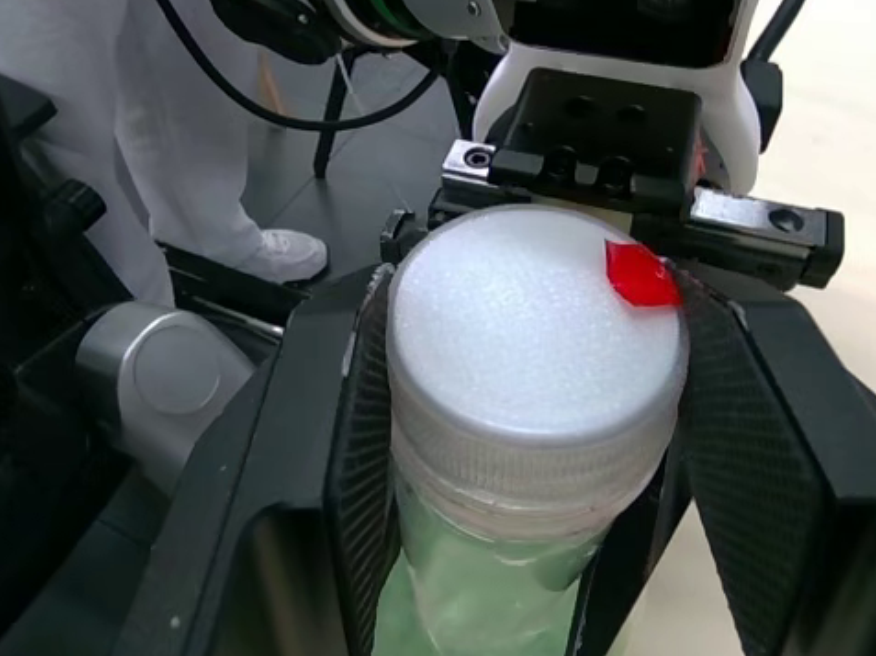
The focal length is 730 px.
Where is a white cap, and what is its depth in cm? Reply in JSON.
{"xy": [535, 386], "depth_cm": 8.1}
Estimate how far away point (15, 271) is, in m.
0.47
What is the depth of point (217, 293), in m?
0.90
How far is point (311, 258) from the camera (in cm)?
117.2
